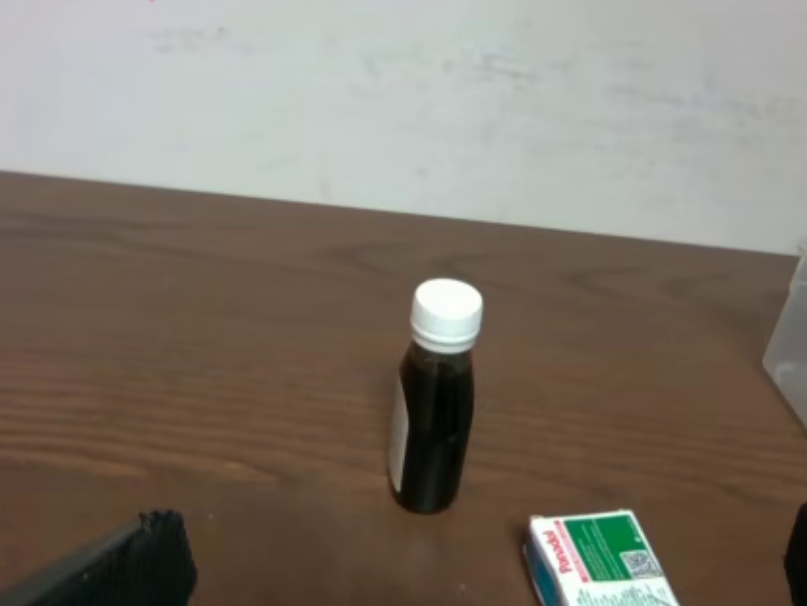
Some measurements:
With respect to the fingers, the white cap is located on the left.
The horizontal offset in the image from the tool tip to the bottle is 0.016 metres left.
Measured along the approach axis, the fingertips are short of the white cap by 0.162 metres.
The in-plane displacement between the gripper axis and the box @ (610, 605) amounts to 0.055 metres right and 0.137 metres down.
The camera is separated from the bottle by 0.277 metres.
Counting only the direction the gripper points, the box @ (610, 605) is ahead of the jaw tips by 0.100 metres.
